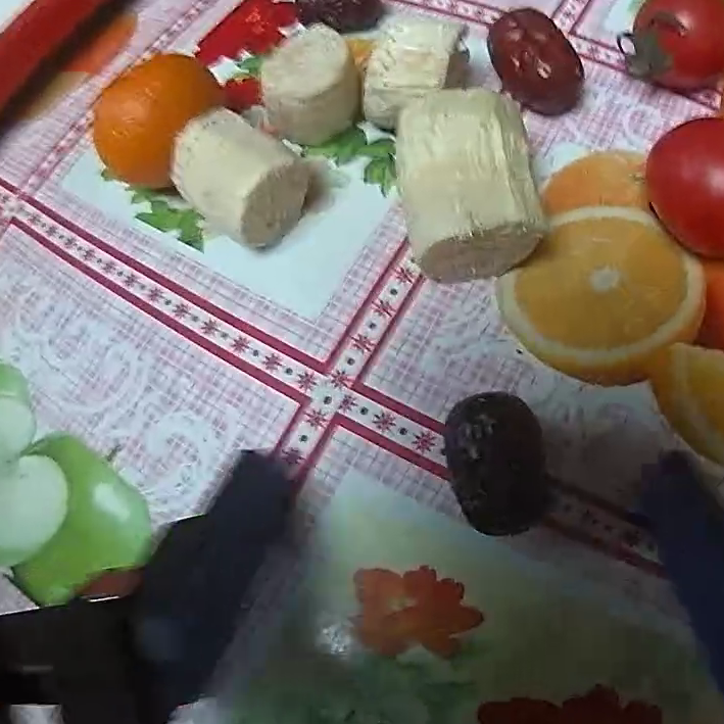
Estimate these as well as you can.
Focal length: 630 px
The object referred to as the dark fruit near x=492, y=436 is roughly 2.7 cm long.
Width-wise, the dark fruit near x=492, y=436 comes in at 1.7 cm.
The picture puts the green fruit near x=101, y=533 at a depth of 11.4 cm.
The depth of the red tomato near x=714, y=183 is 12.6 cm.
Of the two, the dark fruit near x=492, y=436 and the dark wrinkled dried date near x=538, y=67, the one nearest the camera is the dark fruit.
